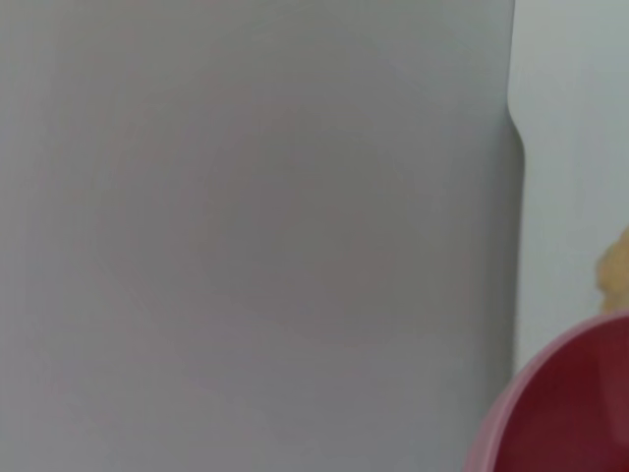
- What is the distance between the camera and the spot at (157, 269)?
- 36.6 centimetres.
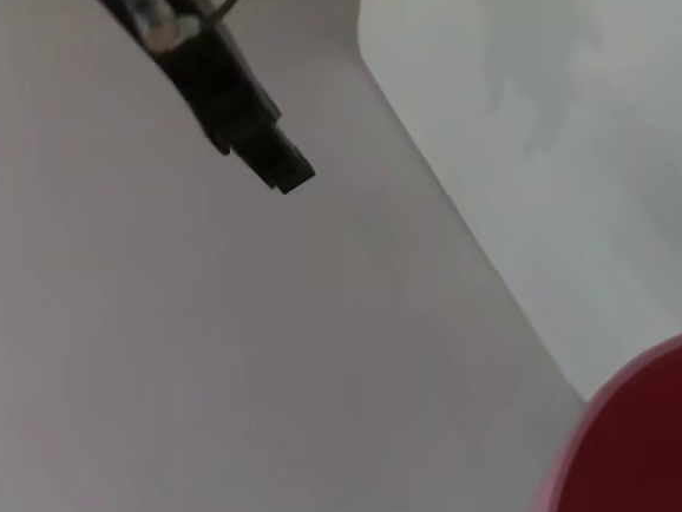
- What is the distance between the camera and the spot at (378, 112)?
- 64.0 centimetres.
